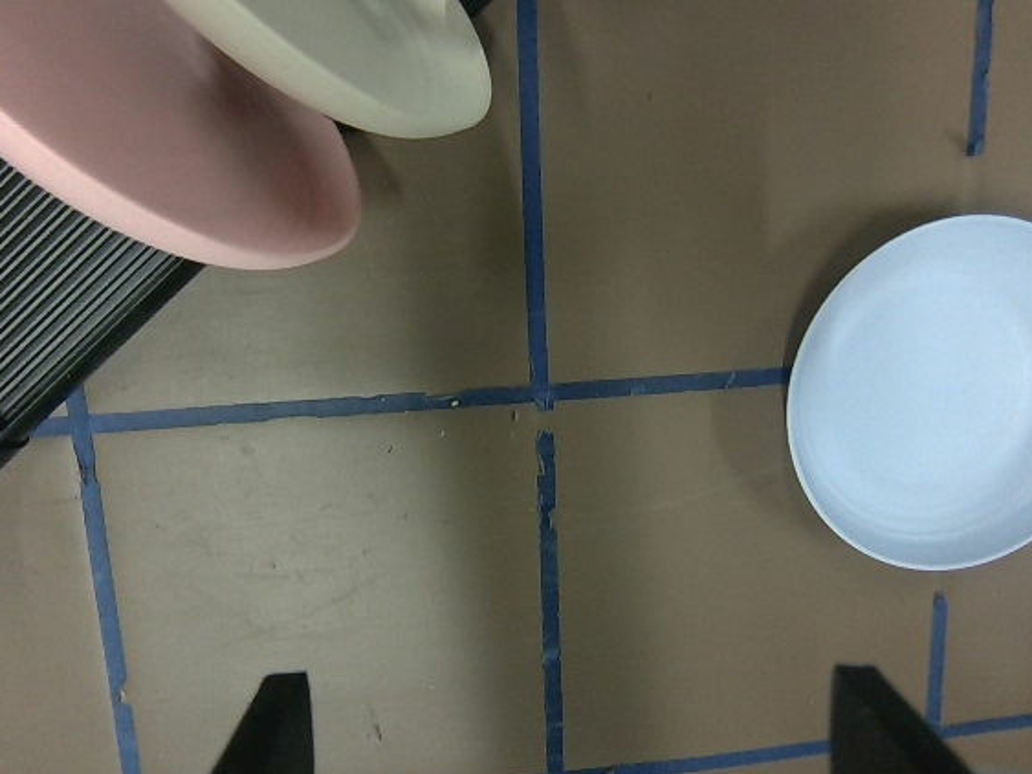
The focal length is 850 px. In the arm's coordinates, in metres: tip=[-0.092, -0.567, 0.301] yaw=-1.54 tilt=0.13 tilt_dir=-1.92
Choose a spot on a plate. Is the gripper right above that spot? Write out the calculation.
Plate: pixel (935, 395)
Where the gripper would land: (457, 402)
Offset right in the image ≈ 0.276 m
Offset up in the image ≈ -0.007 m
Image right, in the arm's axes = (cos(yaw), sin(yaw)) = (cos(-1.54), sin(-1.54)) = (0.031, -1.000)
Image up, in the arm's axes = (-sin(yaw), cos(yaw)) = (1.000, 0.031)
Move = offset right · image right + offset up · image up = 0.276 · (0.031, -1.000) + (-0.007) · (1.000, 0.031) = (0.002, -0.276) m
New position = tip + move = (-0.092, -0.567) + (0.002, -0.276) = (-0.090, -0.843) m
Length of the move = √(0.002² + (-0.276)²) = 0.276 m
Lined up (within 0.02 m)? 0.276 ≥ 0.02, so no
